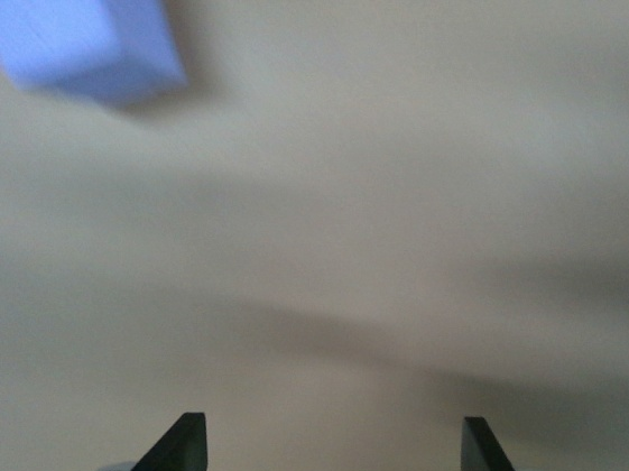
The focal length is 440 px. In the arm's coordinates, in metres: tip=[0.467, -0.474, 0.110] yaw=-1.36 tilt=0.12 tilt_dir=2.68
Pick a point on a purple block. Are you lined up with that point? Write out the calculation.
Purple block: at (105, 51)
Where the gripper would land: (360, 338)
Gap right in the image: about -0.116 m
Gap up in the image: about 0.161 m
Image right, in the arm's axes = (cos(yaw), sin(yaw)) = (cos(-1.36), sin(-1.36)) = (0.209, -0.978)
Image up, in the arm's axes = (-sin(yaw), cos(yaw)) = (0.978, 0.209)
Move = gap right * image right + gap up * image up = -0.116 * (0.209, -0.978) + 0.161 * (0.978, 0.209) = (0.133, 0.147) m
Target = tip + move = (0.467, -0.474) + (0.133, 0.147) = (0.600, -0.327) m
Distance to move = sqrt(0.133^2 + 0.147^2) = 0.198 m
Lined up (within 0.02 m)? 0.198 >= 0.02, so no
